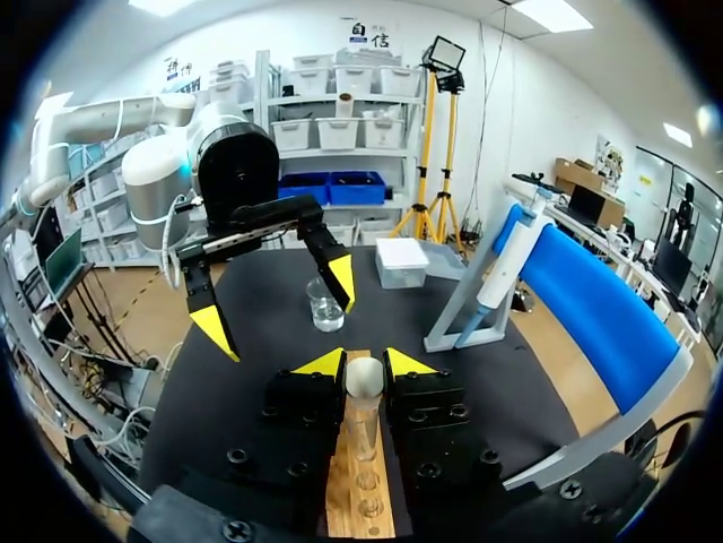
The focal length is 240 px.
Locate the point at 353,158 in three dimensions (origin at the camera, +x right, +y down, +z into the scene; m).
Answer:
(-0.128, -1.007, 2.120)

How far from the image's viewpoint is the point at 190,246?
0.501 ft

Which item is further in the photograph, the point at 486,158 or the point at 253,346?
the point at 486,158

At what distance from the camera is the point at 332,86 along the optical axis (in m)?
1.527

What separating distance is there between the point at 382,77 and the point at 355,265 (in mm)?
1486

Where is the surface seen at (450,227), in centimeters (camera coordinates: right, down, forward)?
(93.2, -40.9, 252.6)

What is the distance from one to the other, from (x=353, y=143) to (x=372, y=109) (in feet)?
1.433

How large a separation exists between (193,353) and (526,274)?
0.545m

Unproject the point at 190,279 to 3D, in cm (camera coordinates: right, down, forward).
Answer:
(-12.8, 1.1, 13.8)

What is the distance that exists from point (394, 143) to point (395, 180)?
2.209 feet

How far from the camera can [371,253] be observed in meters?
0.674

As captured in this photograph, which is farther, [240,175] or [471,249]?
[471,249]

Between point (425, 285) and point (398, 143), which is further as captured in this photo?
point (398, 143)

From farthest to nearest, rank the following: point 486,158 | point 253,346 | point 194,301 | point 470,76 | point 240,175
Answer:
point 486,158, point 470,76, point 253,346, point 240,175, point 194,301

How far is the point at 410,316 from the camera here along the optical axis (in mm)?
466

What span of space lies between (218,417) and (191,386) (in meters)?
0.088

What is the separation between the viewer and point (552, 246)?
18.8cm

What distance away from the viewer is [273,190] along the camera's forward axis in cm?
19.0

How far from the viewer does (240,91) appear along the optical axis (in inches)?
51.16

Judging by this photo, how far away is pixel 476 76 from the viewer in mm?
1667

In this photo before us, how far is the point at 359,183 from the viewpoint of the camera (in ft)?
6.289

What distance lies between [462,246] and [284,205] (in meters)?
2.472

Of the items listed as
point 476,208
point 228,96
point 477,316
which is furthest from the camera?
point 476,208
